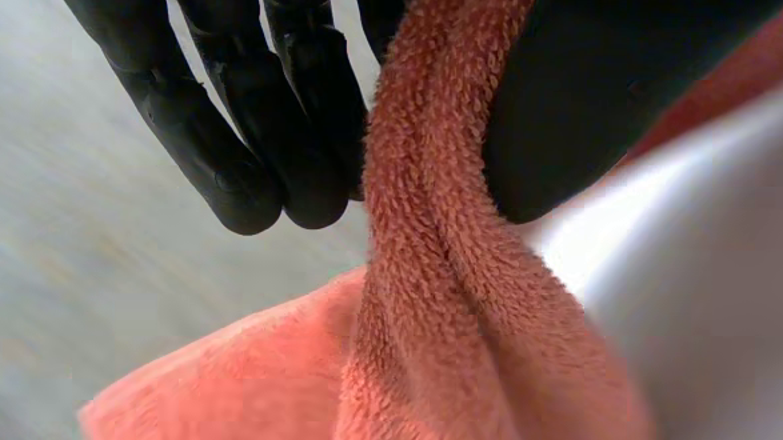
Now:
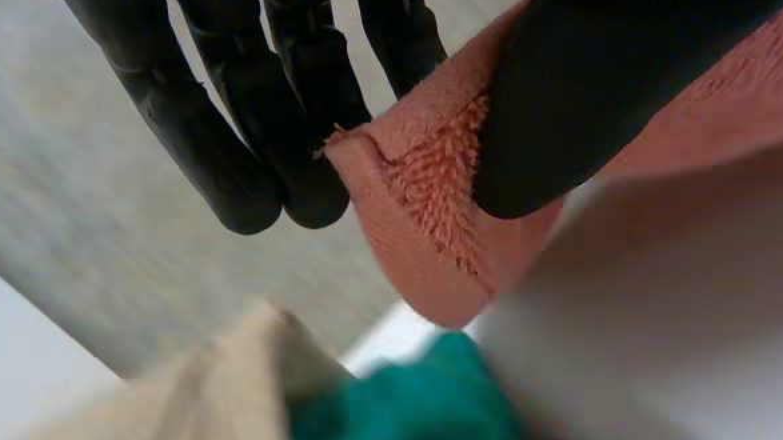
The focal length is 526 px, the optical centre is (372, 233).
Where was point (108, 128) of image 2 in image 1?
[57, 362]
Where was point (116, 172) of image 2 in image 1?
[68, 403]
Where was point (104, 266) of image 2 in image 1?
out of view
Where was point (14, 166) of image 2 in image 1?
out of view
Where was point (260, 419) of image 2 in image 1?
out of view
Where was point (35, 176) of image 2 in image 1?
out of view
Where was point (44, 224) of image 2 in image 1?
out of view
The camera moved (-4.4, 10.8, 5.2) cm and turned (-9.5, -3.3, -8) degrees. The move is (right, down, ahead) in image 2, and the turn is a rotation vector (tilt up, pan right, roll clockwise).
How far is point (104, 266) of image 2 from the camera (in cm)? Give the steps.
Match in image 1: out of view, so can't triangulate
Depth by eye ≈ 57.1 cm
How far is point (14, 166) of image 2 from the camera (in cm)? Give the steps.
Match in image 1: out of view, so can't triangulate
Depth by eye ≈ 52.9 cm
